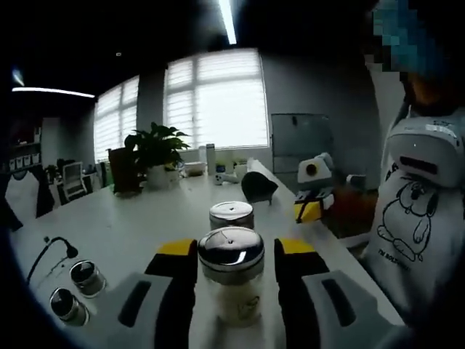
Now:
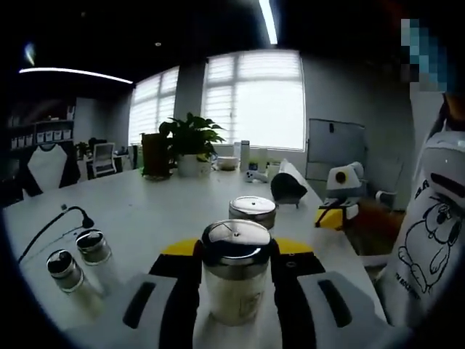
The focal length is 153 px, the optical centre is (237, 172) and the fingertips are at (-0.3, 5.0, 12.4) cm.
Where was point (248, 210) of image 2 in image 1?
[227, 216]
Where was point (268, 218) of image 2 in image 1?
[248, 220]
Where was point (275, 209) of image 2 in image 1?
[252, 211]
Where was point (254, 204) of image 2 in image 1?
[233, 209]
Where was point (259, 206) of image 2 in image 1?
[237, 211]
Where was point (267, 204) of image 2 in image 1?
[244, 207]
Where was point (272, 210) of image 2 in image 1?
[250, 212]
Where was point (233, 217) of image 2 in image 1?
[216, 224]
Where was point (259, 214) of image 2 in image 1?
[239, 218]
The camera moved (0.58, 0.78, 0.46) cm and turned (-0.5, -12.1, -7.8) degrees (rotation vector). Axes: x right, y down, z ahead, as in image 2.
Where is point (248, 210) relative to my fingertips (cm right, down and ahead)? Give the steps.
Match in image 1: (227, 216)
Lens distortion: small
With the camera's turn undone = (227, 216) rotated by (0.5, 12.1, 7.8) degrees = (254, 215)
Shift in x = 254 - 248 = 6 px, too small to triangulate
Depth ≈ 15.9 cm
Right of the camera = (x - centre x) × depth / focal length = (248 - 237) × 15.9 / 153 = 1.1 cm
Down from the camera = (y - centre y) × depth / focal length = (210 - 172) × 15.9 / 153 = 3.9 cm
From the fingertips = (right, down, depth) - fingertips = (1.1, 3.9, 15.9) - (-0.3, 5.0, 12.4) = (1.4, -1.1, 3.5) cm
Between the fingers? no
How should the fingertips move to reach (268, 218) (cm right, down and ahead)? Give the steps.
Match in image 1: (248, 220)
Lens distortion: small
With the camera's turn undone = (248, 220) rotated by (0.5, 12.1, 7.8) degrees = (274, 223)
Shift in x = 274 - 268 = 6 px, too small to triangulate
Depth ≈ 15.5 cm
Right of the camera ≈ 3.3 cm
Down from the camera ≈ 4.9 cm
From the fingertips = (right, down, depth) - fingertips = (3.3, 4.9, 15.5) - (-0.3, 5.0, 12.4) = (3.6, -0.1, 3.1) cm
Between the fingers? no
